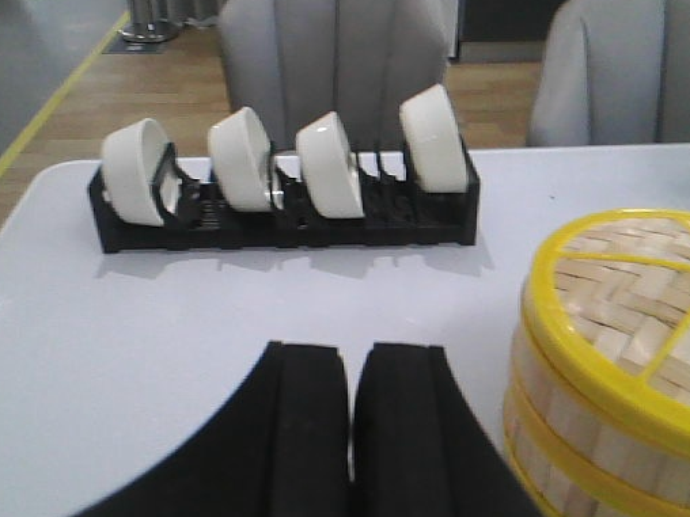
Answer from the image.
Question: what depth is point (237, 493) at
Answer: 7.5 centimetres

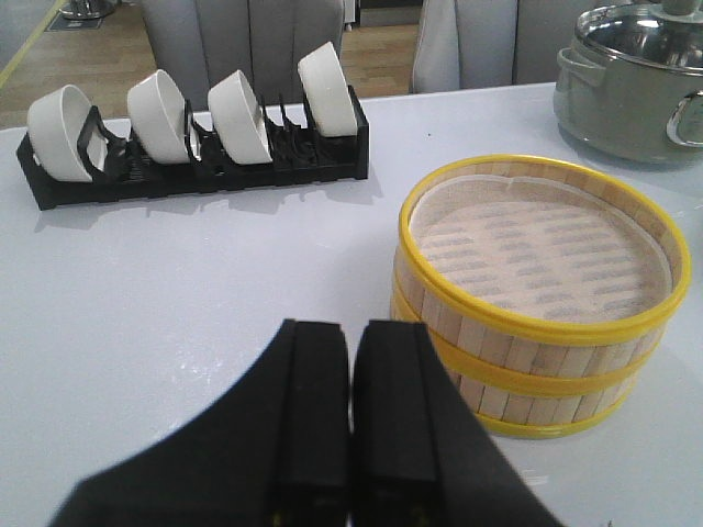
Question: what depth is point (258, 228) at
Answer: 62.9 centimetres

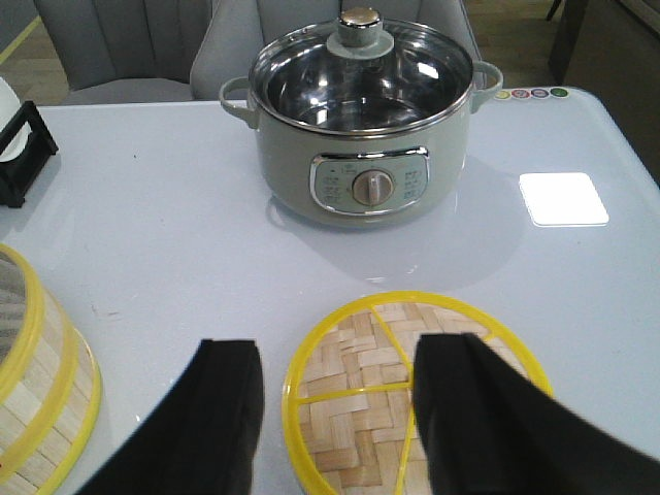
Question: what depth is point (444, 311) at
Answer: 47.5 centimetres

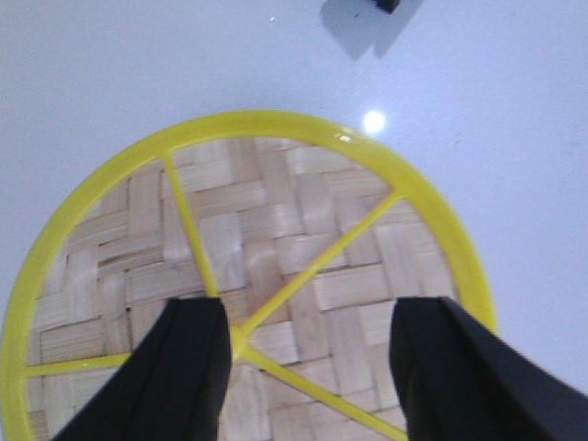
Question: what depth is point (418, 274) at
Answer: 20.8 centimetres

